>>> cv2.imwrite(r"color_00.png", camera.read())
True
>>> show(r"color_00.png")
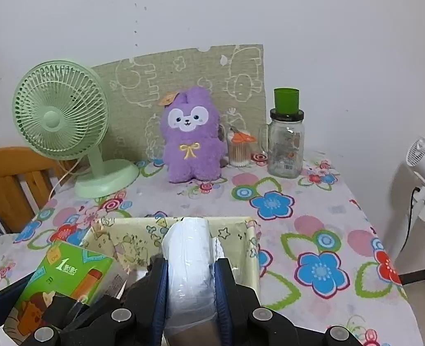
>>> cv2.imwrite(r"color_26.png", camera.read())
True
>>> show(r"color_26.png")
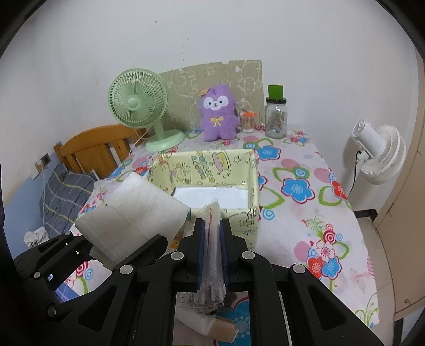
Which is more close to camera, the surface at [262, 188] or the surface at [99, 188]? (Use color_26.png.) The surface at [262, 188]
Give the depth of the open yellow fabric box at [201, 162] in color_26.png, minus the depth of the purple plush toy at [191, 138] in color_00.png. -21 centimetres
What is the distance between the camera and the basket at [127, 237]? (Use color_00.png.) 30 centimetres
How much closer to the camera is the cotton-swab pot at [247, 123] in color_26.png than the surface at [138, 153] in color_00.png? 12 centimetres
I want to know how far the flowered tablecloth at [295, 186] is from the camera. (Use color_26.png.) 34 centimetres
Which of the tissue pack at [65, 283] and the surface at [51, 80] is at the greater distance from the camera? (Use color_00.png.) The surface at [51, 80]
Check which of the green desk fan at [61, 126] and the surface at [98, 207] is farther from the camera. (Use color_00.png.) The surface at [98, 207]
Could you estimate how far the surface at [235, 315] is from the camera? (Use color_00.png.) 7 centimetres
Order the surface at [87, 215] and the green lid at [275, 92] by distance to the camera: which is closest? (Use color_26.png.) The surface at [87, 215]
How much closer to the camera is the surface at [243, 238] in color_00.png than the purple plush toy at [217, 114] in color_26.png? 25 centimetres
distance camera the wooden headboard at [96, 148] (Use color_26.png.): 82 centimetres
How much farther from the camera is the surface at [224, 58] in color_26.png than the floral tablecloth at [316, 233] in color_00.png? 12 centimetres
